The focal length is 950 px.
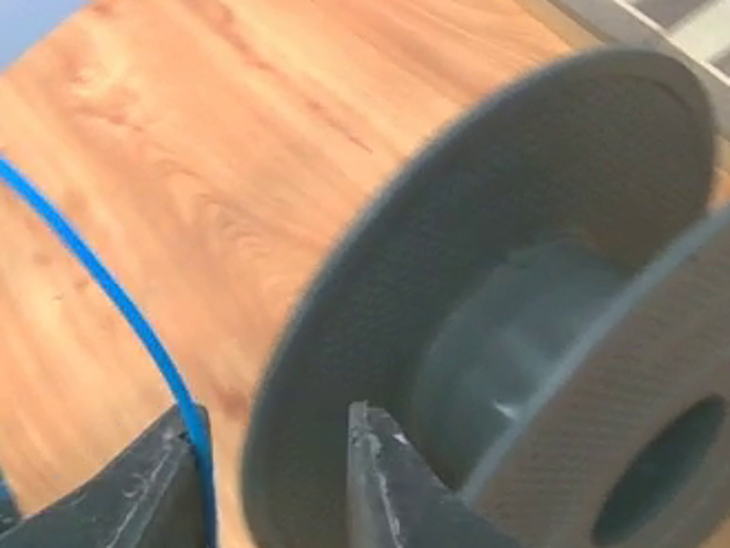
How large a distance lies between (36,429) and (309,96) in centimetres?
23.4

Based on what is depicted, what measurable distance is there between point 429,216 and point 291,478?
3.21 inches

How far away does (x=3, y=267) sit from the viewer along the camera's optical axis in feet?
1.786

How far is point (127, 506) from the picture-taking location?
0.096 m

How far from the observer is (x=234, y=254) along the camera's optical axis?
49.5 cm

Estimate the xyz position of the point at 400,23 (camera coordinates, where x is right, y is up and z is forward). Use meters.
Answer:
(0.019, 0.141, 0.546)

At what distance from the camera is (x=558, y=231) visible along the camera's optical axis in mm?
275

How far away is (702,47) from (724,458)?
21.6cm

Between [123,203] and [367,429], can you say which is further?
[123,203]

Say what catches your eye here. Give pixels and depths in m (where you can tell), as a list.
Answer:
- grey spool (531, 342): 0.259 m
- thin blue cable (72, 240)

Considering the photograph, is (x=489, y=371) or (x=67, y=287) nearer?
(x=489, y=371)

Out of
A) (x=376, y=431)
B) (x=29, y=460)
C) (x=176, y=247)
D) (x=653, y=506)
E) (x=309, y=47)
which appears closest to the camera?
(x=376, y=431)

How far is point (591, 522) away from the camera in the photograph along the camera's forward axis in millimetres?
250

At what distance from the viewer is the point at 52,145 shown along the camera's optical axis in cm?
59.0

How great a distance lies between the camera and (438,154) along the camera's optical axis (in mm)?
230

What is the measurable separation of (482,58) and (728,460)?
0.916 ft

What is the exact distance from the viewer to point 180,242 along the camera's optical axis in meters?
0.510

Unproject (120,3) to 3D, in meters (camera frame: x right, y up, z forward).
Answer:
(-0.166, 0.184, 0.645)
